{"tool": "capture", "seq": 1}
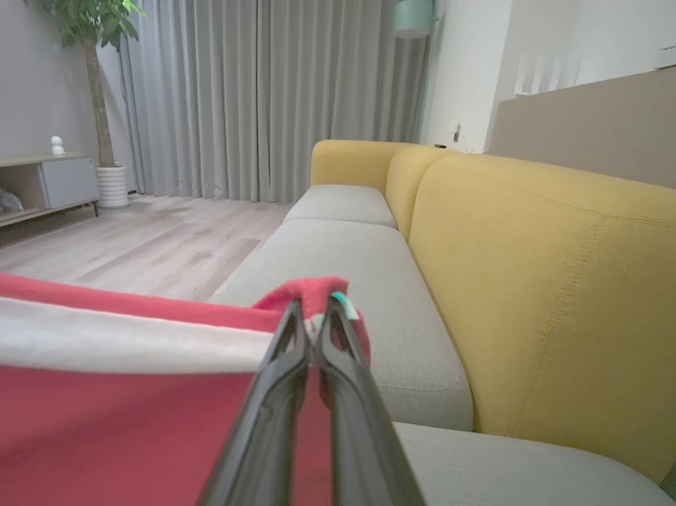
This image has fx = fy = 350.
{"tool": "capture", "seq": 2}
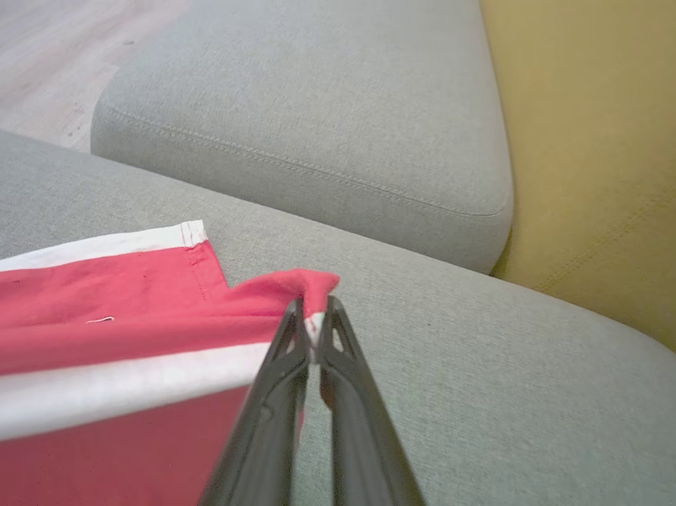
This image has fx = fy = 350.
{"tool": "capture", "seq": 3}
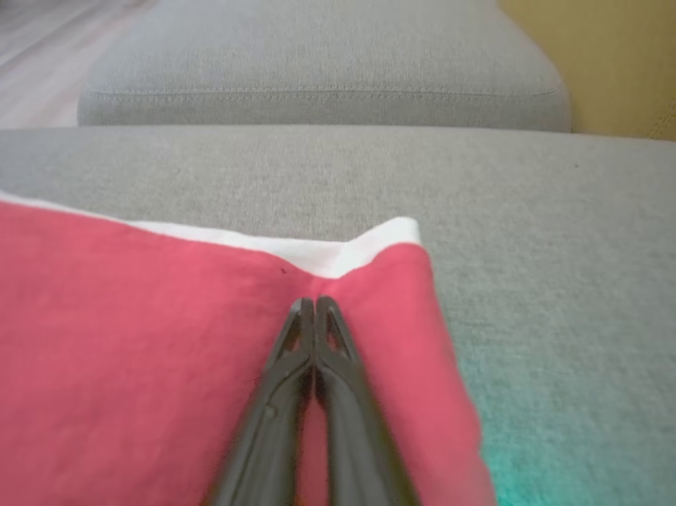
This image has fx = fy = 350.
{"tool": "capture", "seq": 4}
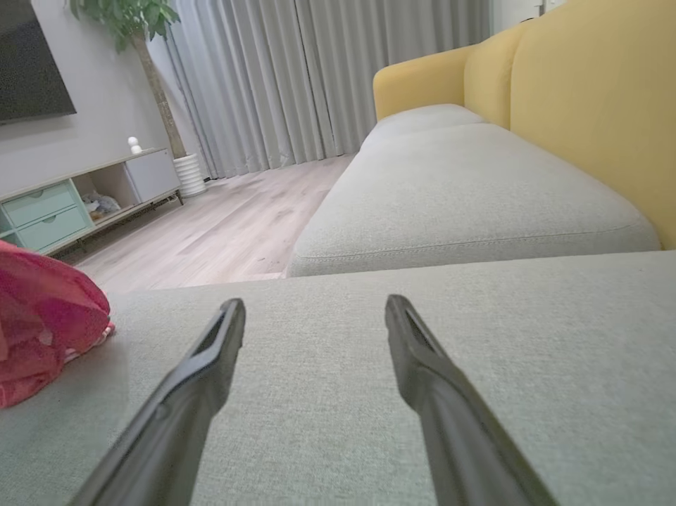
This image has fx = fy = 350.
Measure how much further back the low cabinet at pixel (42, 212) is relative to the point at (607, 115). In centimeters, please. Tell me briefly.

Close to 116.8 centimeters.

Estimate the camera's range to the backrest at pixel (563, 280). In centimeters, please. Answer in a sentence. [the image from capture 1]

It's roughly 49.4 centimeters from the lens.

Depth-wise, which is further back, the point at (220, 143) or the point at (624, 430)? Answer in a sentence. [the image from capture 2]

The point at (220, 143) is farther.

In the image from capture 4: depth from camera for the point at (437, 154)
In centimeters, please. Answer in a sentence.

The point at (437, 154) sits about 95.3 centimeters away.

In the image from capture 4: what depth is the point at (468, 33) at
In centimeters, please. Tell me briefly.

317.3 centimeters.

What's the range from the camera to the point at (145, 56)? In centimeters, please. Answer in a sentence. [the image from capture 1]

The depth is 339.2 centimeters.

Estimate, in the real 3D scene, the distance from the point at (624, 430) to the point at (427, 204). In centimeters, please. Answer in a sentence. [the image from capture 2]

They're about 27.6 centimeters apart.

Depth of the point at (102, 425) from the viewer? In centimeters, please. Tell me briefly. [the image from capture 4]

About 23.8 centimeters from the camera.

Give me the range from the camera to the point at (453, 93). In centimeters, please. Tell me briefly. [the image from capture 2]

Estimated at 54.7 centimeters.

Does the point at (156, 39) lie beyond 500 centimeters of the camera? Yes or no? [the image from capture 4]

no

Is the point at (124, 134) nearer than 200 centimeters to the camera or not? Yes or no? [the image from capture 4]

no

